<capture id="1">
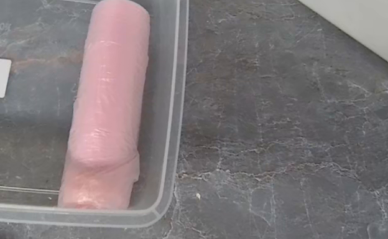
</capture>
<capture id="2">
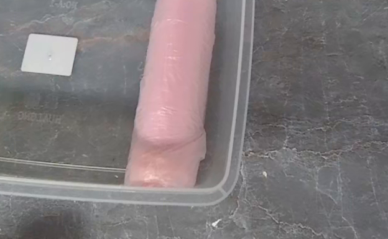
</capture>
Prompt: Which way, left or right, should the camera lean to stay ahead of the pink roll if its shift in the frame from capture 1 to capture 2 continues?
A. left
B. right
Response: B. right

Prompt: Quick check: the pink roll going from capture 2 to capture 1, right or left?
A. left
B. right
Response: A. left

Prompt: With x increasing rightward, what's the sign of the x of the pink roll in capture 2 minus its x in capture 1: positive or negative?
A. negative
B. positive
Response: B. positive

